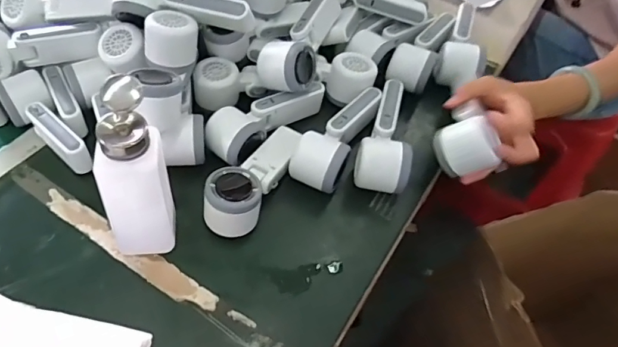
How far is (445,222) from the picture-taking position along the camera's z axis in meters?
1.337

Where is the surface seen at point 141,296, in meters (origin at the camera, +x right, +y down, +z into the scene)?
(-0.165, 0.121, 0.439)

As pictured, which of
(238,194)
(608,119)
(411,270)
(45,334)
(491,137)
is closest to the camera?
(45,334)

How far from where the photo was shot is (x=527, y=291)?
3.934 ft

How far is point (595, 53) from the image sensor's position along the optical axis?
913mm

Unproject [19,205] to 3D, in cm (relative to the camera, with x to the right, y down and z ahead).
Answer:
(-31.7, 3.5, 47.4)

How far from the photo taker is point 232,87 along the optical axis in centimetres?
58.2

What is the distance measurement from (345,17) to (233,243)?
0.348 m

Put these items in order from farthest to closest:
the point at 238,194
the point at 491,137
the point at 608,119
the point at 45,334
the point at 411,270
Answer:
the point at 411,270 → the point at 608,119 → the point at 491,137 → the point at 238,194 → the point at 45,334

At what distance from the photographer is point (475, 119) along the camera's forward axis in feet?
1.711

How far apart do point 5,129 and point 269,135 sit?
1.131 feet

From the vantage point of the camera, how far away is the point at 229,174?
0.481 meters

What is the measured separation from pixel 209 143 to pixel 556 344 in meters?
1.085

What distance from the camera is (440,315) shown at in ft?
4.099

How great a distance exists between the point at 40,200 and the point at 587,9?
96.2 centimetres

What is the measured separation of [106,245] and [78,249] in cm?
2.9

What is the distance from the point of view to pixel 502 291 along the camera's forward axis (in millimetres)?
684

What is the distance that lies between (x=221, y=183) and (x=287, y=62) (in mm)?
164

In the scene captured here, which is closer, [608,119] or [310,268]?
[310,268]

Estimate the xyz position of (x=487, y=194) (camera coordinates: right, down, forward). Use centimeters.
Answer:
(47.0, 5.8, 131.5)

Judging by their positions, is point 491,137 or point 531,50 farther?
point 531,50

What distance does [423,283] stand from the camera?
1319 mm

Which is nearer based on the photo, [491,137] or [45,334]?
[45,334]
